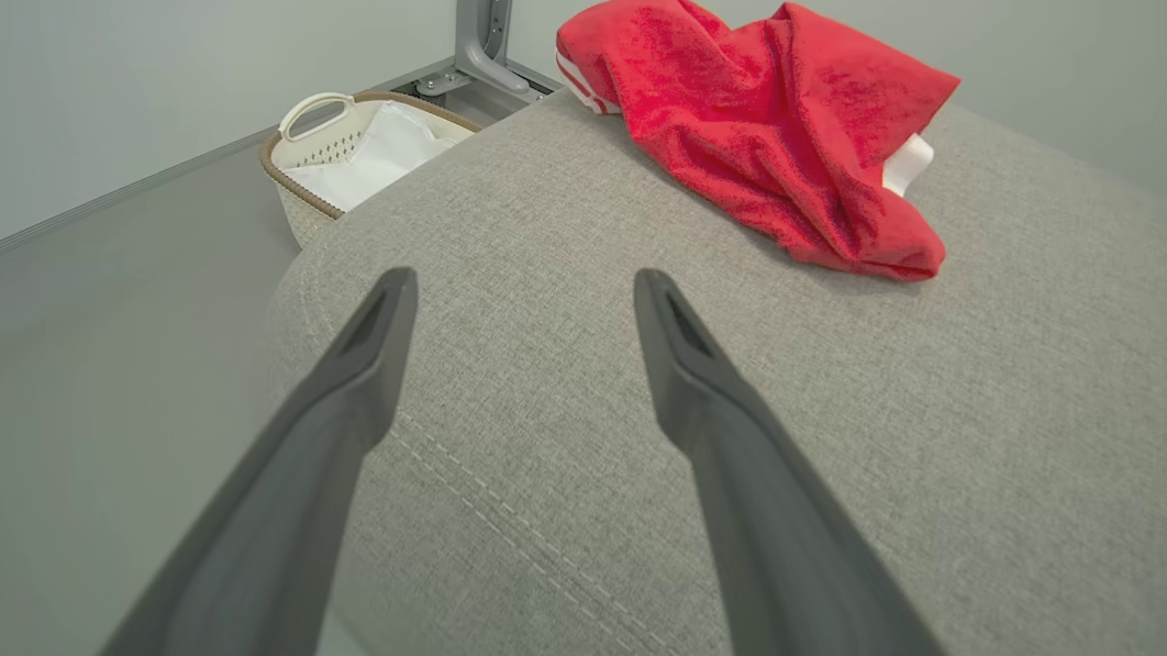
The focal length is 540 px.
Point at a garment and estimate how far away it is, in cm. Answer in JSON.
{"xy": [771, 107], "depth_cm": 26.3}
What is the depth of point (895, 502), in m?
0.176
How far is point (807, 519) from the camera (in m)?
0.063
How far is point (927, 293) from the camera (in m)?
0.236
